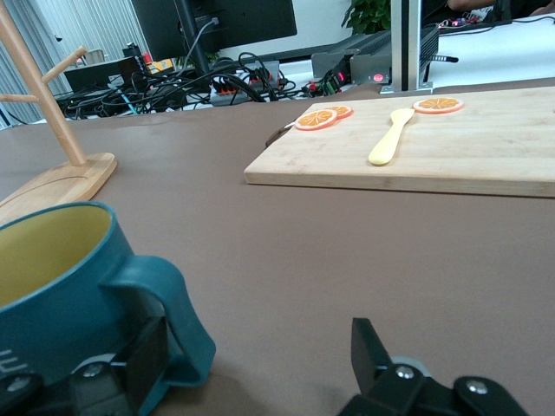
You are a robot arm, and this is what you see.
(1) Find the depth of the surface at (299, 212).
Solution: 30.8 cm
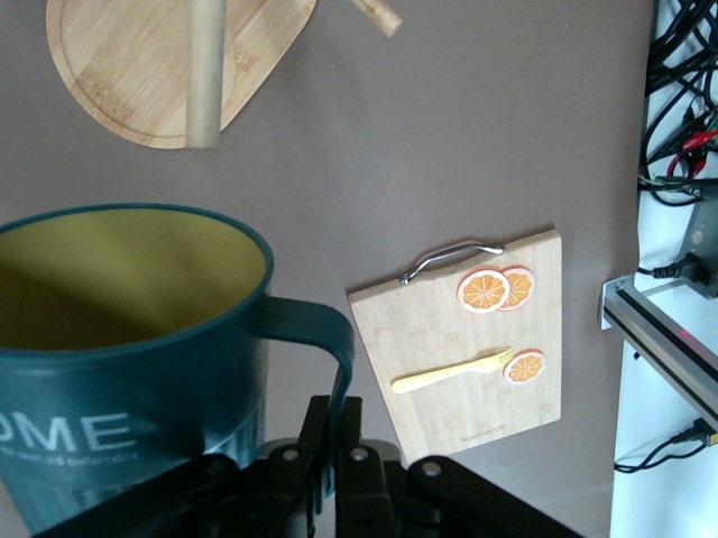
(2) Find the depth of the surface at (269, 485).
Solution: 10.5 cm
